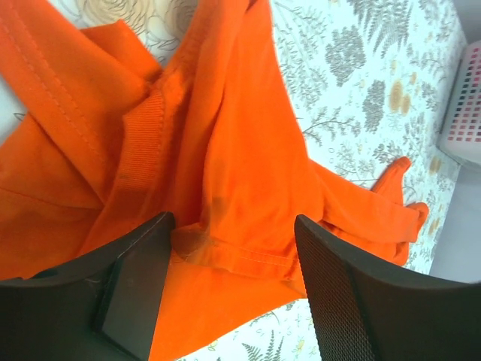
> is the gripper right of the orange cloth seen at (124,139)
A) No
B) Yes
B) Yes
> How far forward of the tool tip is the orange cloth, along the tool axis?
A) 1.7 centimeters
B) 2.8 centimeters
A) 1.7 centimeters
